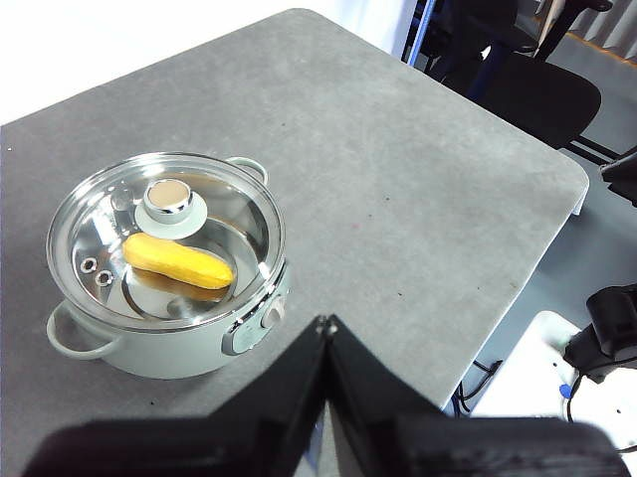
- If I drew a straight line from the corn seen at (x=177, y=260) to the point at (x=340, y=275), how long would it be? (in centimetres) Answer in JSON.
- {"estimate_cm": 24.1}
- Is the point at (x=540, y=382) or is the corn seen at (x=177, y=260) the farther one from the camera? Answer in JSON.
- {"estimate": "point at (x=540, y=382)"}
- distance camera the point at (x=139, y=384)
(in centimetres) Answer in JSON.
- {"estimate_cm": 52.6}
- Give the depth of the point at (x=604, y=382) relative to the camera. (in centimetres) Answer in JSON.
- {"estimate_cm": 58.9}
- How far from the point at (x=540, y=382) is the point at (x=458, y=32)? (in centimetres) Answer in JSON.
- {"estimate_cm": 138.9}
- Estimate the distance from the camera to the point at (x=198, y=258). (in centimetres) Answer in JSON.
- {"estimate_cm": 51.1}
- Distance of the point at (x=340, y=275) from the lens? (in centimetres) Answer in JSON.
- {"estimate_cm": 65.2}
